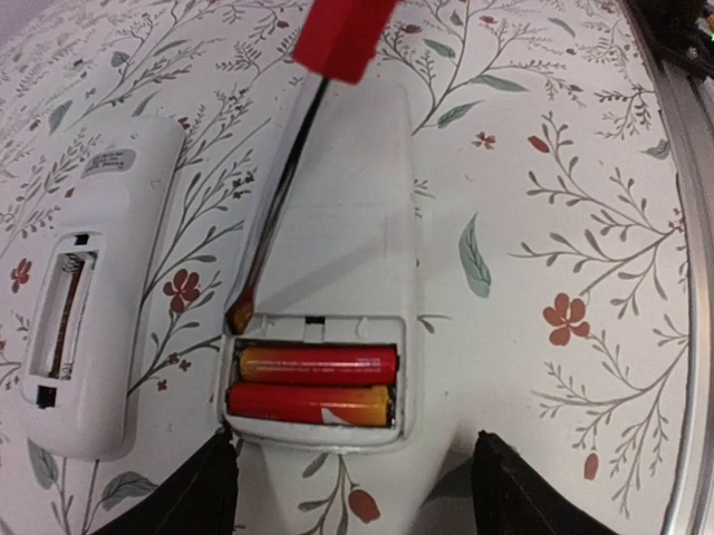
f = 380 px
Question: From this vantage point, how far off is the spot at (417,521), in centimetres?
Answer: The depth of the spot at (417,521) is 8.8cm.

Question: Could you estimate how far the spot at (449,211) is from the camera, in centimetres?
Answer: In this image, the depth of the spot at (449,211) is roughly 13.3cm.

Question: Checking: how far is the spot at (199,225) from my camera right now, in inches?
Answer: The z-distance from the camera to the spot at (199,225) is 5.3in.

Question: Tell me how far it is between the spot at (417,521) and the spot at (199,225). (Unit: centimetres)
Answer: From the spot at (417,521) to the spot at (199,225) it is 12.4cm.

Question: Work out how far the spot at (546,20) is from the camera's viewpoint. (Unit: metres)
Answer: The spot at (546,20) appears at a camera distance of 0.204m.

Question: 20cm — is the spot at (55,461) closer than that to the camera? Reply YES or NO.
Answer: YES.

